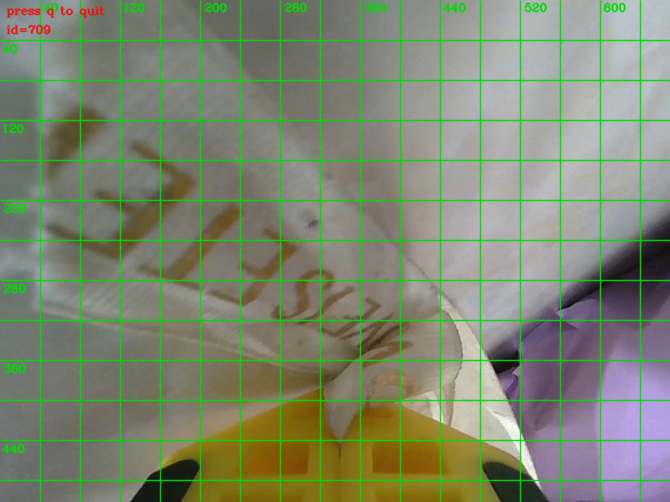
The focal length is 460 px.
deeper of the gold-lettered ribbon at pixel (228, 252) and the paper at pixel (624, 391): the paper
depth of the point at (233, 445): 6.9cm
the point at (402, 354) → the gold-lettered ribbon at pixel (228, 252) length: 4.2cm
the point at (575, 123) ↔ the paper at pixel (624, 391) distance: 9.6cm
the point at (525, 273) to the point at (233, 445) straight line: 7.2cm
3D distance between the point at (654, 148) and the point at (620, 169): 0.8cm
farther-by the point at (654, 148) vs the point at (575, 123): 2.3cm
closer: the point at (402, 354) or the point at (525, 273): the point at (402, 354)
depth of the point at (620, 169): 8.5cm
